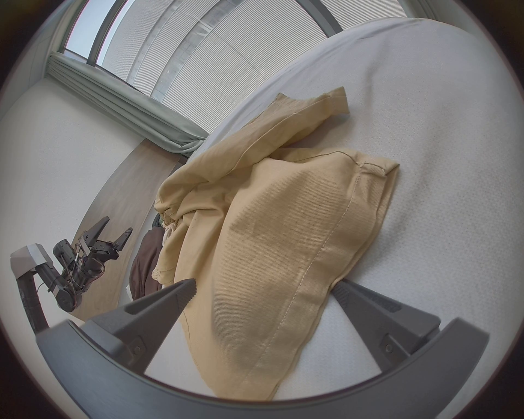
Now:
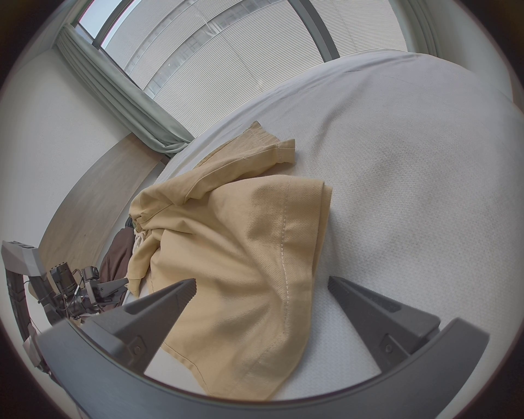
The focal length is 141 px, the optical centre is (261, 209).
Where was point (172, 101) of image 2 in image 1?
[181, 101]
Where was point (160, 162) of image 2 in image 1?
[178, 163]
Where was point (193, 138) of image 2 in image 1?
[208, 133]
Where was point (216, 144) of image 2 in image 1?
[237, 128]
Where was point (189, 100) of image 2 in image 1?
[198, 97]
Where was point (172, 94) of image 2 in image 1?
[179, 94]
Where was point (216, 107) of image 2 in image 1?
[226, 99]
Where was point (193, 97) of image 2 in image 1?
[201, 93]
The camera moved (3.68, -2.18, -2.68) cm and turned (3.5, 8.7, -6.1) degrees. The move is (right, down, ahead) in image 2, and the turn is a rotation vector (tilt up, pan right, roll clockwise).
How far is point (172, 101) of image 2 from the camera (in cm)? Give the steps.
In image 1: (181, 101)
Lens distortion: too large to triangulate
Depth by eye ≈ 87.9 cm
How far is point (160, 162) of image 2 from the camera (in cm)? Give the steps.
In image 1: (178, 163)
Lens distortion: too large to triangulate
Depth by eye ≈ 109.7 cm
